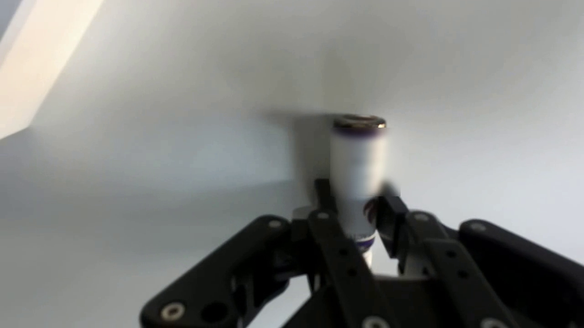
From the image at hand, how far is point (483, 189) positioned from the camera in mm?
177

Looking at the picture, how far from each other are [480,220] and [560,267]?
0.03 meters

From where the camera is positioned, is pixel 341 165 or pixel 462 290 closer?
pixel 462 290

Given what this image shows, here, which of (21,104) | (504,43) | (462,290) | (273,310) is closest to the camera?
(462,290)

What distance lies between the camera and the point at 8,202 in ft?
0.51

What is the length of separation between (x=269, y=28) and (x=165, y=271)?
5.12 inches

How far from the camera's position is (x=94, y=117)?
147 mm

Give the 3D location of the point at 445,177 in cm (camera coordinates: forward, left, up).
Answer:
(17.3, -7.8, -0.6)

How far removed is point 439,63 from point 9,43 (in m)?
0.16

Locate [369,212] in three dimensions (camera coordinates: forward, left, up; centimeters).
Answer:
(15.7, -3.5, -2.2)

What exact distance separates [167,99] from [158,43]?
24 millimetres

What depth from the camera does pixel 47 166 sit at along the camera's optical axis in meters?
0.15

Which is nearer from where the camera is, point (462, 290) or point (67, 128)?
point (462, 290)

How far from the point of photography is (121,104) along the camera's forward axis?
0.15 metres

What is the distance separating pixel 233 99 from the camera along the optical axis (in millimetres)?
151

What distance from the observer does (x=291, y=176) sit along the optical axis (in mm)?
164

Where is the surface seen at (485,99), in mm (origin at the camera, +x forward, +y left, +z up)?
(162, -93, 32)

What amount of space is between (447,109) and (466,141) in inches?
0.80

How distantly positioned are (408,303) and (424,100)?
0.339 ft

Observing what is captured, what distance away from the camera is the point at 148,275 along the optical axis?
0.568ft

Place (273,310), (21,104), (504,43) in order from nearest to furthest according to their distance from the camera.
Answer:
(21,104) → (504,43) → (273,310)

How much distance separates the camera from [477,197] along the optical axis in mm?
178
